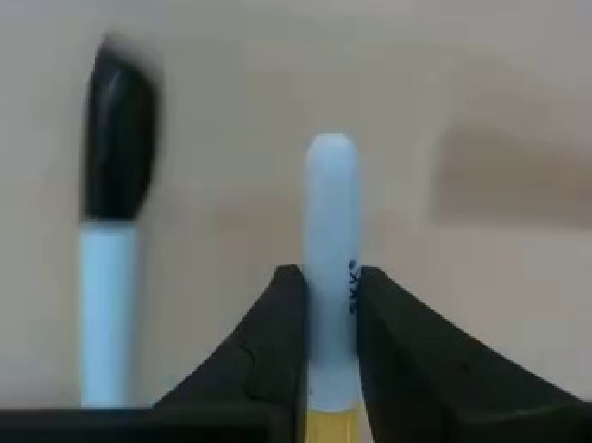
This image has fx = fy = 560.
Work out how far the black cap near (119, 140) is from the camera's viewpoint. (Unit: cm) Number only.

11.5

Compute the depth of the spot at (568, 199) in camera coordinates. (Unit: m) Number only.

0.149

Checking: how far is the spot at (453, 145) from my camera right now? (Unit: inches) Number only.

5.5

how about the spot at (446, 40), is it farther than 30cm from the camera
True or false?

false

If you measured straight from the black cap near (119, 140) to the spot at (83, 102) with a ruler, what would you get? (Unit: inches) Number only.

0.5

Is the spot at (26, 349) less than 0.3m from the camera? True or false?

true

